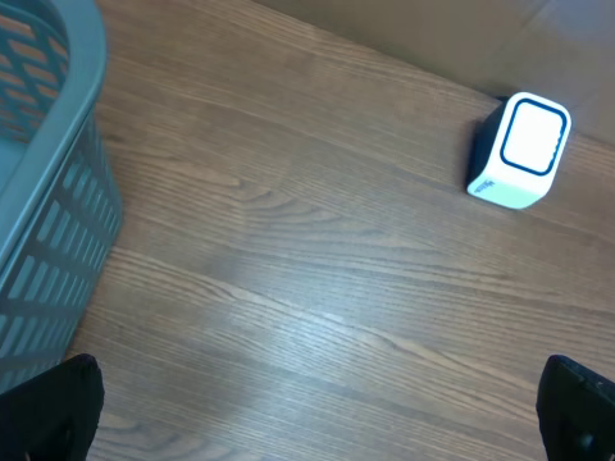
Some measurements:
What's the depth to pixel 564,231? Roughly 56.6 cm.
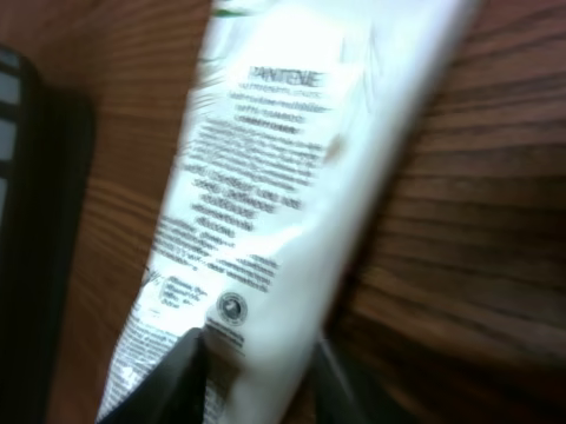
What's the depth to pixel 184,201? Roughly 11.7 cm.
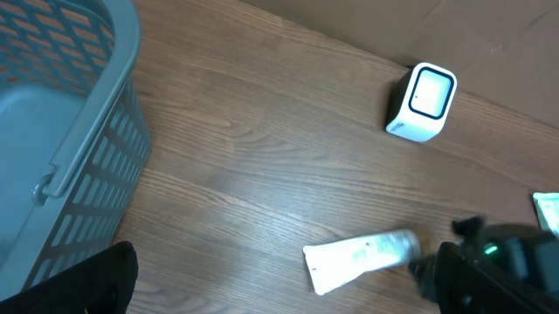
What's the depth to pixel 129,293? Roughly 9.1 cm.
